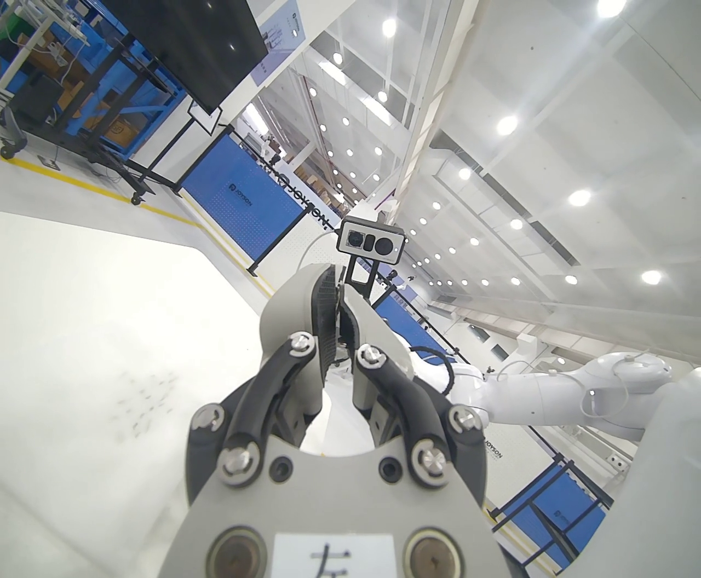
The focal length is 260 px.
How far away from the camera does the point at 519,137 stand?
4.674 m

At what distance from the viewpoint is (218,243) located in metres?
3.266

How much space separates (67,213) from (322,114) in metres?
8.056

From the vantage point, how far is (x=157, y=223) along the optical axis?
2354 millimetres

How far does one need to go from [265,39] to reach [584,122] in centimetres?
467.9

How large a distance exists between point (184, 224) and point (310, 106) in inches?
262.63

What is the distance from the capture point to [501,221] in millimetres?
6768

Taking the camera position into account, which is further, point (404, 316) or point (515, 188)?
point (515, 188)

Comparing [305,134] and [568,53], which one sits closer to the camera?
[568,53]

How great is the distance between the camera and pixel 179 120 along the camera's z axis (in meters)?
2.550

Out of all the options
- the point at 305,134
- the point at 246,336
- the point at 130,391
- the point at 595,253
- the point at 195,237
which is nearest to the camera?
the point at 130,391

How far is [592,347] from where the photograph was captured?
701.7 centimetres

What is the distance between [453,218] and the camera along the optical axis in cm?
827.8

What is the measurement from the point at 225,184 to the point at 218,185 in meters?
0.105

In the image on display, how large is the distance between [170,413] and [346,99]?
25.536 feet

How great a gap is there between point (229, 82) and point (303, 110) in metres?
6.592

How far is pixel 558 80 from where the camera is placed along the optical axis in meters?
3.449

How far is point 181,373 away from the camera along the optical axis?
14.98 inches

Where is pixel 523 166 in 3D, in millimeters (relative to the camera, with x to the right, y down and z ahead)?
(3716, -2495, 5104)

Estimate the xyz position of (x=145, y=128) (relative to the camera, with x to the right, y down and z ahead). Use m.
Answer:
(-1.856, -1.526, 2.356)

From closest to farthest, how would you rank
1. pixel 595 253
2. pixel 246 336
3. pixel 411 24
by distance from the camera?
pixel 246 336 → pixel 411 24 → pixel 595 253

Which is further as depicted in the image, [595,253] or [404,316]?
[595,253]

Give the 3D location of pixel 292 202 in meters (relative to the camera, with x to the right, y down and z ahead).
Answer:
(-0.587, -1.068, 3.195)
